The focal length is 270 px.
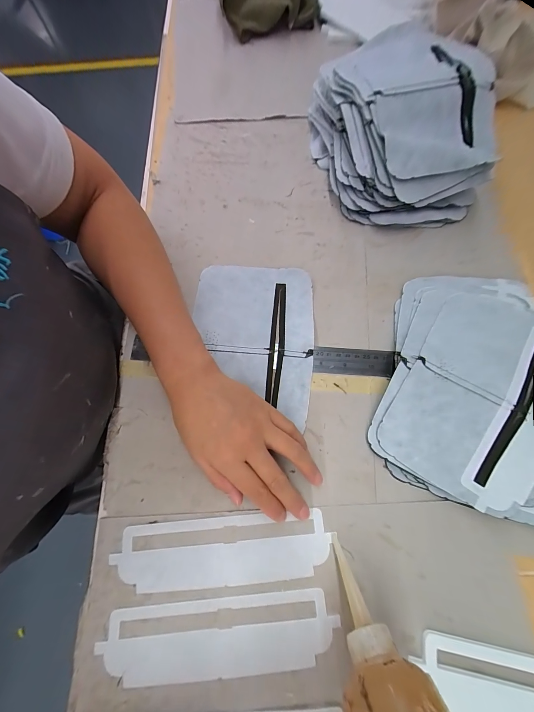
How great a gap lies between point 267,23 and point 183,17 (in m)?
0.183

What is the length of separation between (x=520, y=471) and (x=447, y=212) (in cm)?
28.8

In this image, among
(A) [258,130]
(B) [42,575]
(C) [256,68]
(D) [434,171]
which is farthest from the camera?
(B) [42,575]

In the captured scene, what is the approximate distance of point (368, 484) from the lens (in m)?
0.258

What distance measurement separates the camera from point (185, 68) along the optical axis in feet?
1.863

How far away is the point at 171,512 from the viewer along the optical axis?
25.0 cm

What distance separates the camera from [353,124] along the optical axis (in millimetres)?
304

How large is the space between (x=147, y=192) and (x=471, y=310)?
0.415 meters

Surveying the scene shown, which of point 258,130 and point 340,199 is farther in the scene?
point 258,130

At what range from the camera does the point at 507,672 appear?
0.213m

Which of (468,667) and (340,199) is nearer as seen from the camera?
(468,667)

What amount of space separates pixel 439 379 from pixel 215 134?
42.8 cm

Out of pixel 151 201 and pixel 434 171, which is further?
pixel 151 201

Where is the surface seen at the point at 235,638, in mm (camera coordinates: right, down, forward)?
(-26, 230, 221)

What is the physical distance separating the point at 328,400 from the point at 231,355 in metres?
0.113

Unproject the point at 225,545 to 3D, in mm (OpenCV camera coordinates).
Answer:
(-37, 167, 240)

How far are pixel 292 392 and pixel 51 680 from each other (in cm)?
114.1

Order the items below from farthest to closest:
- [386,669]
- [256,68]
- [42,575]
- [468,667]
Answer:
[42,575], [256,68], [468,667], [386,669]

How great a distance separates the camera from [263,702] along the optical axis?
0.209m

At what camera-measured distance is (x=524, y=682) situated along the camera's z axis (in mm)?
211

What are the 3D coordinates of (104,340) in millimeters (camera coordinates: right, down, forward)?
(-151, -15, 254)

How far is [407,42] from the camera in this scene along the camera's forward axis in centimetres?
33.5

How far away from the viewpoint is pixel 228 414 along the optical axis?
238 millimetres
